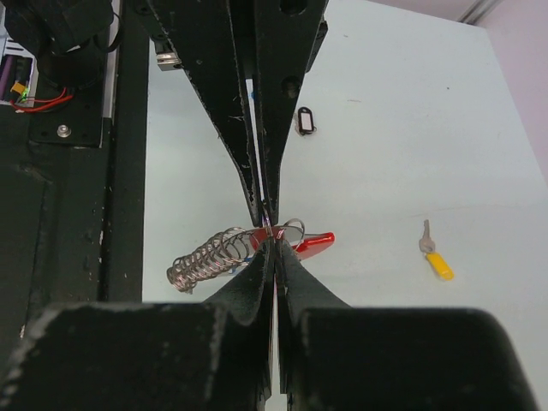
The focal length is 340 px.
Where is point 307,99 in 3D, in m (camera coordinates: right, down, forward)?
(0.046, -0.165, 0.512)

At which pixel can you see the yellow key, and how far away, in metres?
(437, 259), 0.474 metres

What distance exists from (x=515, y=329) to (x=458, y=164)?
26.7cm

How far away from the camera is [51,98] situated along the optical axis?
389 millimetres

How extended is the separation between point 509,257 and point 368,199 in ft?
0.848

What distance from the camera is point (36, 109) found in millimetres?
377

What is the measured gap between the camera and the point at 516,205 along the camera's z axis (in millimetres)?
574

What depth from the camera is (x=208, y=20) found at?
9.9 cm

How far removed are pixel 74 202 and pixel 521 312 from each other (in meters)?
0.628

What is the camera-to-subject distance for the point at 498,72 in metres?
0.690

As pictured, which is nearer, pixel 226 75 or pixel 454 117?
pixel 226 75

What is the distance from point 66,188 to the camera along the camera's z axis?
1.195ft

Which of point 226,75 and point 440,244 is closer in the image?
point 226,75

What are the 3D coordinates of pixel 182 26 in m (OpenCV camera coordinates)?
(-0.029, -0.054, 0.100)

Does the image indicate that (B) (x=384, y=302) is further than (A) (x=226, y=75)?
Yes

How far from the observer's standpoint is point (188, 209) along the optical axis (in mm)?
401

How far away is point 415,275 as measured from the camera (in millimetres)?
467

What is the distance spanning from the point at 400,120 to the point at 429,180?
0.112 metres

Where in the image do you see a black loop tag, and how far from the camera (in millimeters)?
(305, 120), 489 millimeters
